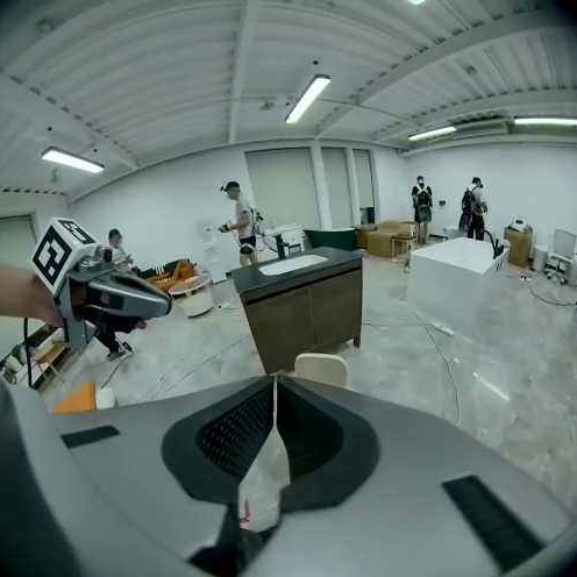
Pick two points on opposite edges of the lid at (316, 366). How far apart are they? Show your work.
Real size ≈ 18.4 cm
Edges: (294, 362), (347, 373)
Apparent size = sqrt((347 - 294)^2 + (373 - 362)^2) = 54 px
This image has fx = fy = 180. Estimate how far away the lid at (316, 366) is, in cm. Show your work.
Distance from the camera = focal length * real size / apparent size = 180 * 18.4 / 54 = 61.3 cm
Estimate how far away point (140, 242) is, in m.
3.185
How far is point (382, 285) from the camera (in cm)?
217.0
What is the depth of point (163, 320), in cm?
241.9
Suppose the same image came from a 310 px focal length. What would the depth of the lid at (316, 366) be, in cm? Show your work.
Distance from the camera = focal length * real size / apparent size = 310 * 18.4 / 54 = 105.6 cm
